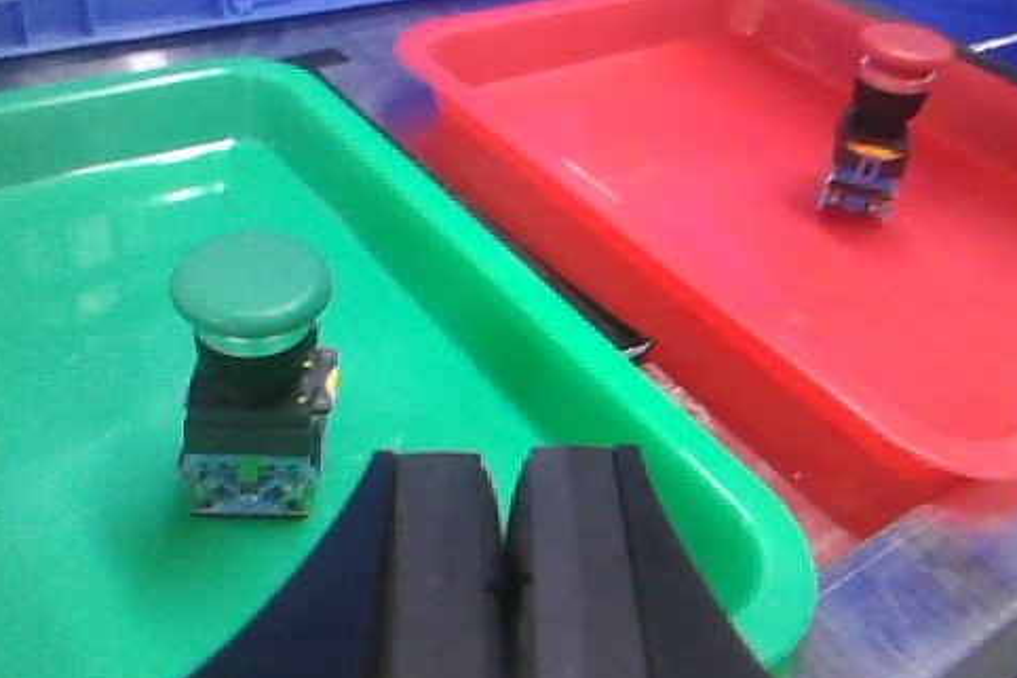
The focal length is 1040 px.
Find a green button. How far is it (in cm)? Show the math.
Pixel: (254, 290)
Edges: (171, 292), (332, 292)
Span in pixels = 332 − 171 = 161 px
Real span ≈ 3.7 cm
Depth = focal length × real span / span in pixels = 1040 × 3.7 / 161 = 23.9 cm
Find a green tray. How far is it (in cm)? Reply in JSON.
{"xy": [43, 588], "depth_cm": 26.0}
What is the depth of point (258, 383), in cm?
26.1
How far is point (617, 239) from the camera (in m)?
0.363
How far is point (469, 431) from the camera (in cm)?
31.5
